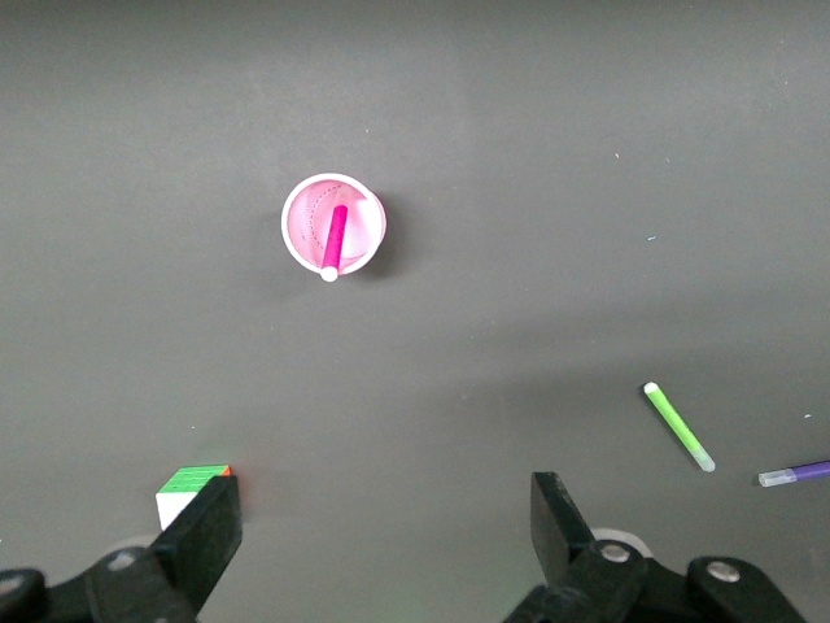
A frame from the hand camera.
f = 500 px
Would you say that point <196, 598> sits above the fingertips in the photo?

no

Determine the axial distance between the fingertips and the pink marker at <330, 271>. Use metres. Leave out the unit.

0.284

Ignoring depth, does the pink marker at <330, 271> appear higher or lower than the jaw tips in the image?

higher

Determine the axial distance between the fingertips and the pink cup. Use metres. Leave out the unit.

0.337

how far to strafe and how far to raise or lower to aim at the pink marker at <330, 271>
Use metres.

left by 0.068, then up by 0.077

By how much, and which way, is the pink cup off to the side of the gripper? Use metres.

left by 0.107

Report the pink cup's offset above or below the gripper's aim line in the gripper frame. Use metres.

up by 0.121

